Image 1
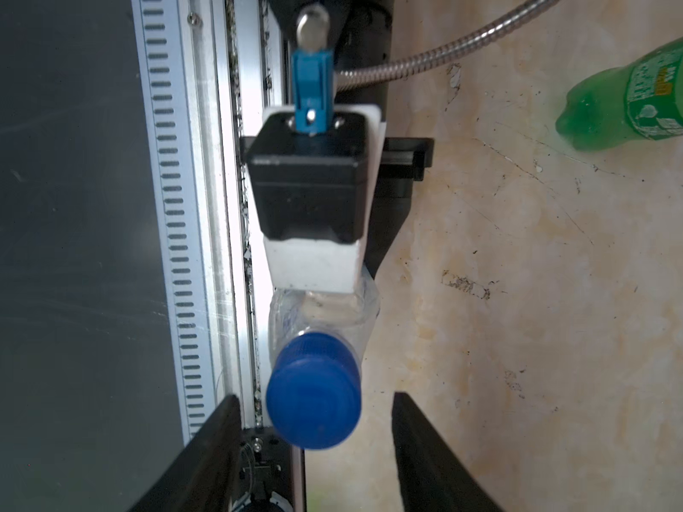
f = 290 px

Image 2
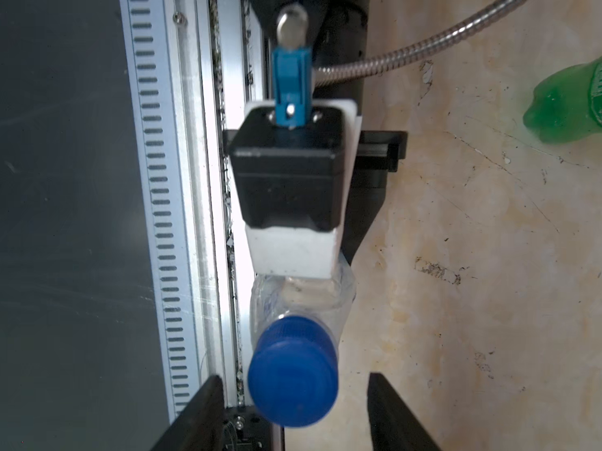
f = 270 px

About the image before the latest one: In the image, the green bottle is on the right.
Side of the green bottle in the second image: right.
